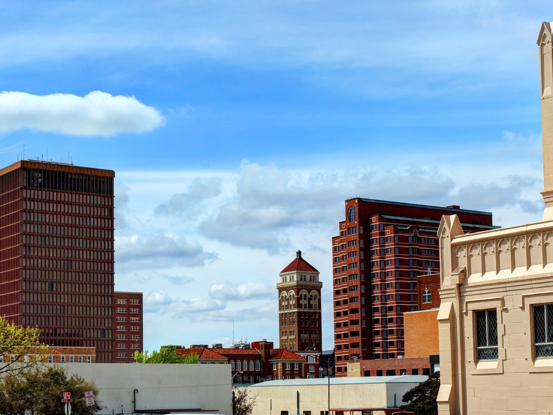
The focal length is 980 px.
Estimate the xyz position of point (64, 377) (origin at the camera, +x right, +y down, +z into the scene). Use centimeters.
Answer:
(-1293, 1039, 5945)

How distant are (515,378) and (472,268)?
4.37m

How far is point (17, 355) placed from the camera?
68026 mm

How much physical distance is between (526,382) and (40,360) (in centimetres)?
4749

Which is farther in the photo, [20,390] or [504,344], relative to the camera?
[20,390]

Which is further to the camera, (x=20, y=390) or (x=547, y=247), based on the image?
(x=20, y=390)

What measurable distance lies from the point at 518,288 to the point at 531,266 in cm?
86

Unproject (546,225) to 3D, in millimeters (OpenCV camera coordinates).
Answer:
(8835, 586, 32663)

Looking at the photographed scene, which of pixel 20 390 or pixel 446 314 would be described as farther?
pixel 20 390

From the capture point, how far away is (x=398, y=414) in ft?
237

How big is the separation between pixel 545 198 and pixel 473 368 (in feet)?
22.4

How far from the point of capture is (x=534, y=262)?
109 ft

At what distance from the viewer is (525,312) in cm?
3286

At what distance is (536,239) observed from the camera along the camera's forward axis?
3325cm

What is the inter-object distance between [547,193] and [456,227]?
3.42 m

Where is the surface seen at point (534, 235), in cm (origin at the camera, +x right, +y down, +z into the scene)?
(860, 95, 3337)

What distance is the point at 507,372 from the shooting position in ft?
109

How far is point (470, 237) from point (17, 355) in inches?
1667

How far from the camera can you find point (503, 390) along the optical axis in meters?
33.3

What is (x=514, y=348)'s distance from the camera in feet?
109

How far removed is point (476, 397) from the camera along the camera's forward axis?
3431cm
